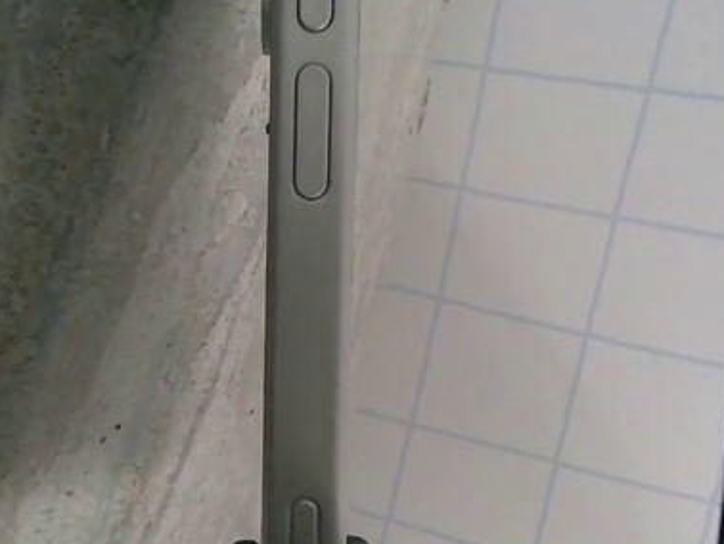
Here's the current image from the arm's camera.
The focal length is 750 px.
<question>From the camera, how far is the point at (675, 322)? Round it.</question>
<answer>44 cm.</answer>
<question>If I'm looking through this camera, how far away is the point at (717, 441)? Round it.</question>
<answer>44 cm.</answer>
<question>how far away is the point at (583, 39) from the point at (703, 502)
Round it.</question>
<answer>27 cm.</answer>
